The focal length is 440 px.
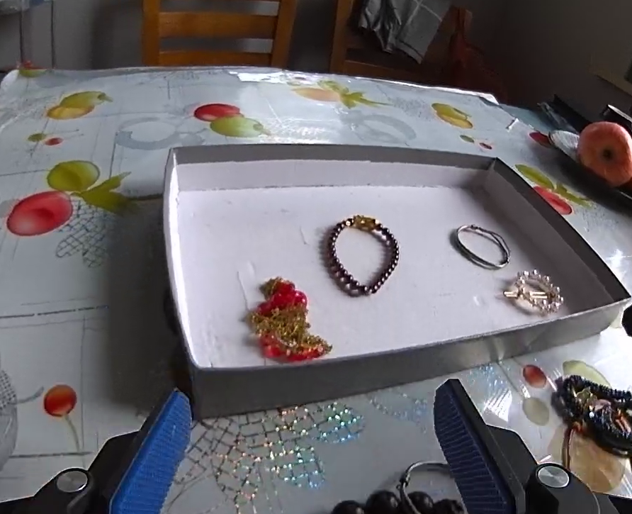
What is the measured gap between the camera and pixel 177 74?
53.0 centimetres

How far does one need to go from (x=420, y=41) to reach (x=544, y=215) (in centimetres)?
102.8

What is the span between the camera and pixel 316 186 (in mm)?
349

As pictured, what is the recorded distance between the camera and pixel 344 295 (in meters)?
0.259

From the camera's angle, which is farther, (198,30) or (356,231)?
(198,30)

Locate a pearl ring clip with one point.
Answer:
[534,293]

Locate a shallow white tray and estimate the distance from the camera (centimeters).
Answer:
(385, 364), 18.8 centimeters

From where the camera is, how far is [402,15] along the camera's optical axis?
1.120 m

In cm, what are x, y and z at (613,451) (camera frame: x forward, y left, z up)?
(19.6, -17.8, -11.2)

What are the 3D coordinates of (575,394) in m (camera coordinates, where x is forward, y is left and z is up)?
(0.221, -0.158, -0.081)

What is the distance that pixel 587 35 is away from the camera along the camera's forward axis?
98.7 cm

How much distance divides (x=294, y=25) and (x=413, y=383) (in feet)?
4.059

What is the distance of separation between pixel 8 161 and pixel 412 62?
3.892ft

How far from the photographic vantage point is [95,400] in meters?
0.175

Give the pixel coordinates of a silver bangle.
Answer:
(482, 245)

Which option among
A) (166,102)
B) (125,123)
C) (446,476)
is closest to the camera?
(446,476)

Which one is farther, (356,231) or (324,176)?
(324,176)

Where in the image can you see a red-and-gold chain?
(286, 321)

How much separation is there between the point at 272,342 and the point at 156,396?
0.064 meters

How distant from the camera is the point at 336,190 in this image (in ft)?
1.152

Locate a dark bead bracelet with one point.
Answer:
(362, 254)

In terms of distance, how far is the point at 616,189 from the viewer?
18.83 inches
